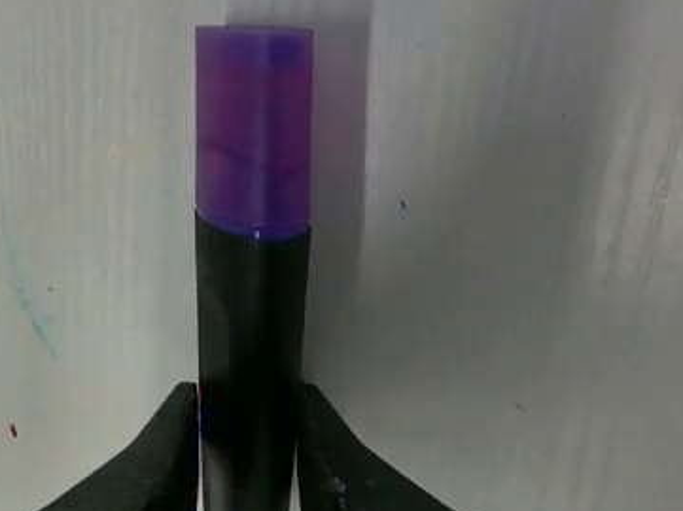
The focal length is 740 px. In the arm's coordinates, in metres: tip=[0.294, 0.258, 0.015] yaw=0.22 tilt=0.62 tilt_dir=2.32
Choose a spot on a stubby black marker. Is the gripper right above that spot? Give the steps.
Stubby black marker: pixel (252, 69)
Where the gripper would land: (246, 400)
Error right in the picture ≈ 0.006 m
Error up in the picture ≈ 0.064 m
Picture right, in the arm's axes = (cos(yaw), sin(yaw)) = (cos(0.22), sin(0.22)) = (0.976, 0.218)
Picture up, in the arm's axes = (-sin(yaw), cos(yaw)) = (-0.218, 0.976)
Move = error right × picture right + error up × picture up = 0.006 × (0.976, 0.218) + 0.064 × (-0.218, 0.976) = (-0.008, 0.064) m
Target = tip + move = (0.294, 0.258) + (-0.008, 0.064) = (0.286, 0.322) m
Length of the move = √((-0.008)² + 0.064²) = 0.064 m
Lined up (within 0.02 m)? 0.064 ≥ 0.02, so no
